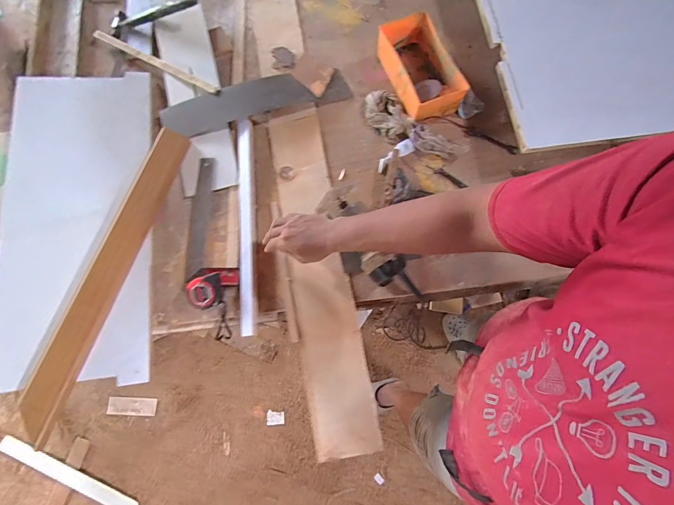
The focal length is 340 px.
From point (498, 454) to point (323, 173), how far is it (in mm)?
611

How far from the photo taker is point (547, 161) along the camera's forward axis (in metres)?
0.774

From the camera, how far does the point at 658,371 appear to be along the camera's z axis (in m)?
0.218

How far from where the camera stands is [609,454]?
24.5 centimetres

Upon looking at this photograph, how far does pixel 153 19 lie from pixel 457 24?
0.774 m

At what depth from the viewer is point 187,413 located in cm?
136.9

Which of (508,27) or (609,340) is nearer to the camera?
(609,340)

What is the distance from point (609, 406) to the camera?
244 mm

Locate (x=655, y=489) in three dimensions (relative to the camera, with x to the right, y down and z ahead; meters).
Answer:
(0.197, 0.147, 0.209)

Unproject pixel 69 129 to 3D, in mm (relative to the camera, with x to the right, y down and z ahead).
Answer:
(-619, -284, 781)

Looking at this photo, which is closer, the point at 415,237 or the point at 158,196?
the point at 415,237

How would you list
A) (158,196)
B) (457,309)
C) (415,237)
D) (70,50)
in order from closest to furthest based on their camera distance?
(415,237)
(158,196)
(70,50)
(457,309)

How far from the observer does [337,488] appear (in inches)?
51.48

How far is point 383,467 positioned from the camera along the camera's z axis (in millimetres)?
1313

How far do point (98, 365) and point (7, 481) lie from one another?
1.233 meters

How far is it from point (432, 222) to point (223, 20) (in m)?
0.841

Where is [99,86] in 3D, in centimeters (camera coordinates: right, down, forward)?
(-56.9, -39.8, 81.0)

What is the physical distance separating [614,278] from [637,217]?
0.161 feet

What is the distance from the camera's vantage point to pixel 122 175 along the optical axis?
78.9 centimetres

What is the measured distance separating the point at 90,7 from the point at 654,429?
1.347 m

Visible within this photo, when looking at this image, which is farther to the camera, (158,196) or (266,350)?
(266,350)

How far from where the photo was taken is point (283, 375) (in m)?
1.407

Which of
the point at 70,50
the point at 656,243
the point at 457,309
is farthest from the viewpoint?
the point at 457,309
